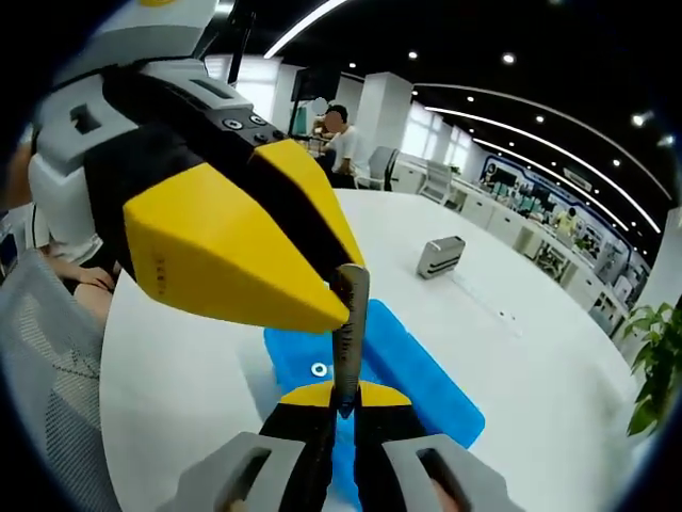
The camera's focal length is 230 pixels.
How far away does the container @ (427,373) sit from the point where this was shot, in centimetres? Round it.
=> Looks like 18 cm.
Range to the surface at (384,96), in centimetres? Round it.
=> Around 274 cm.
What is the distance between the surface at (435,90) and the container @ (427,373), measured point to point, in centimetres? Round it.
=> That's roughly 486 cm.
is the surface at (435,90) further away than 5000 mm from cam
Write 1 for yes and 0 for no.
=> 0
